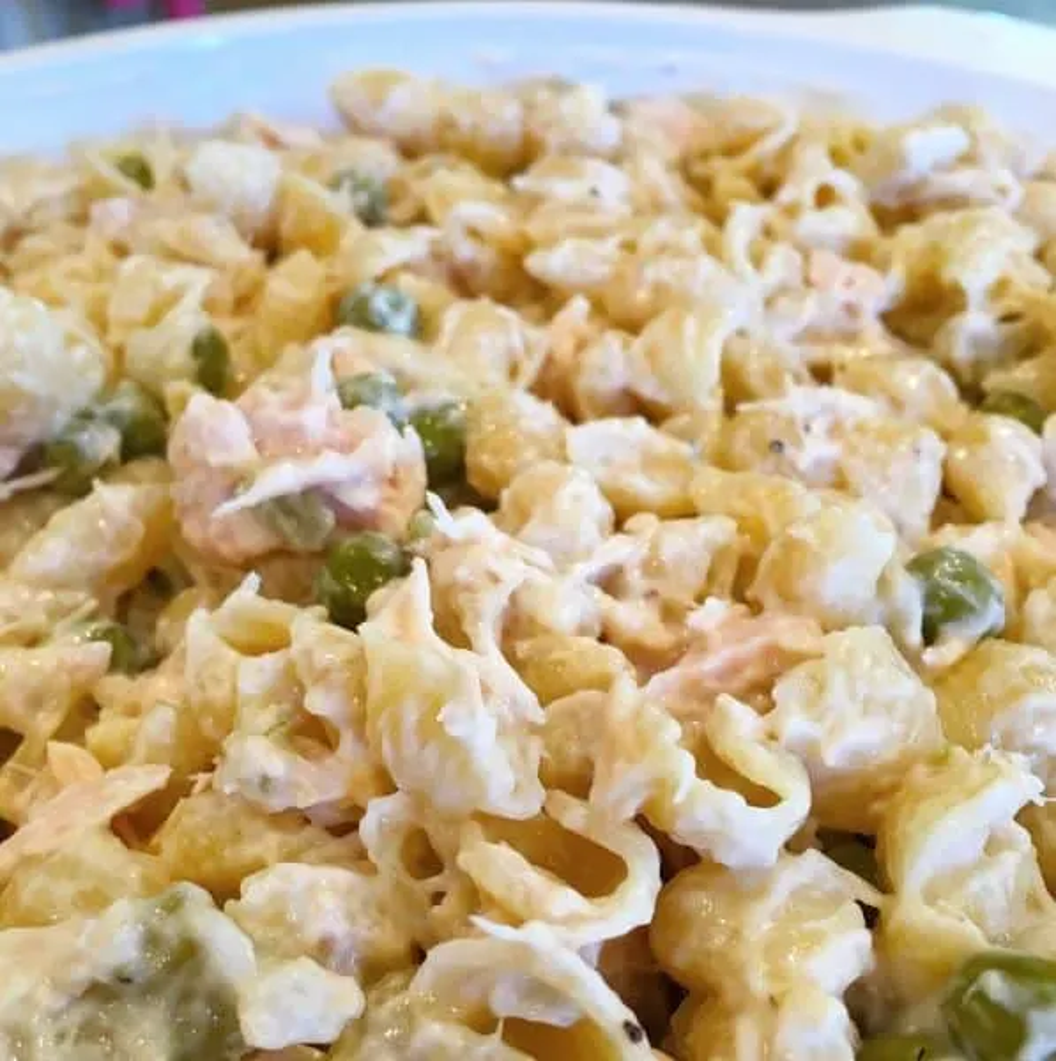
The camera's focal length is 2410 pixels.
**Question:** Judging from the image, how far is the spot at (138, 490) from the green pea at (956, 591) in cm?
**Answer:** 8

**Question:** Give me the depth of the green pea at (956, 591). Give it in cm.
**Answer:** 20

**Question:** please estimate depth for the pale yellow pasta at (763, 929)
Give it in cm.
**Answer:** 18

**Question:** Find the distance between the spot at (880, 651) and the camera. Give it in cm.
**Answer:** 19

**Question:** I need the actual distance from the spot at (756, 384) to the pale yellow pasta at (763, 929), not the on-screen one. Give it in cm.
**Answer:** 7

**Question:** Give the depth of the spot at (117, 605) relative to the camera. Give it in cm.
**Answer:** 22

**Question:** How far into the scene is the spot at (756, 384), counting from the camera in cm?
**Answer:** 23

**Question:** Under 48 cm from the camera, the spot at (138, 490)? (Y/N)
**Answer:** Y

